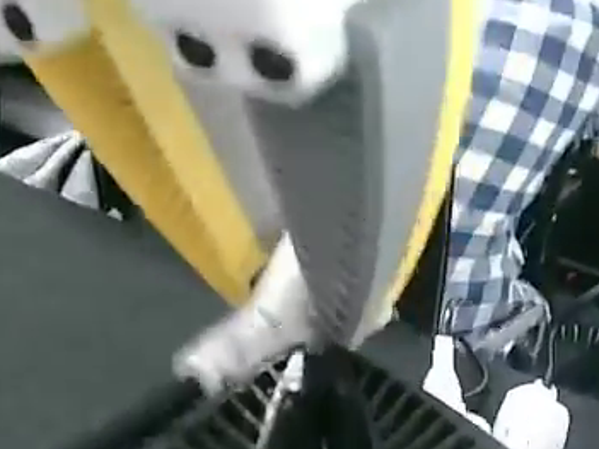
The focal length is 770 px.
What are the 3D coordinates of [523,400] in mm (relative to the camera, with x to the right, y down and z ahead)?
(105, 83, 355)

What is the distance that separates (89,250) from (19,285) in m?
0.066

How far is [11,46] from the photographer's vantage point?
0.116 metres

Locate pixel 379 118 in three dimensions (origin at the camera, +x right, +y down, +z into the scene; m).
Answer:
(0.009, -0.012, 0.091)

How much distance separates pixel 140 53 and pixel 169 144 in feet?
0.049

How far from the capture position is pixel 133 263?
0.537 meters

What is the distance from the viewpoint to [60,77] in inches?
4.84

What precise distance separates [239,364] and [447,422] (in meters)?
0.036

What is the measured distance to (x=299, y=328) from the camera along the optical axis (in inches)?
5.03

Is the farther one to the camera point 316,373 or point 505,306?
point 505,306

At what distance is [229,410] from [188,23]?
0.175ft

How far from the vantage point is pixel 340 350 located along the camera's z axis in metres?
0.126

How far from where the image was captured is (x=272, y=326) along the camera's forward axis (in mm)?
129

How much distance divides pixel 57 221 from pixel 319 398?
49.5cm

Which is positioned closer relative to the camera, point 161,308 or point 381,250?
point 381,250

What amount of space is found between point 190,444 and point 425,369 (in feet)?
1.227

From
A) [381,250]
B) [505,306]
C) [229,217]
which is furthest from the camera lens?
[505,306]

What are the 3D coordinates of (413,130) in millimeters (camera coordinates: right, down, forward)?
(14, -12, 95)

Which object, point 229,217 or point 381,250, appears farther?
point 229,217

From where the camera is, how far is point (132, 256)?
0.545 m

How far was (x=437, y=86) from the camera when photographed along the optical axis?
0.094 m

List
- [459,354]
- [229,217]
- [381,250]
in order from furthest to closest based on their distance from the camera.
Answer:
[459,354] → [229,217] → [381,250]

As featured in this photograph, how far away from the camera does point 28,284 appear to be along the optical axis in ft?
1.610
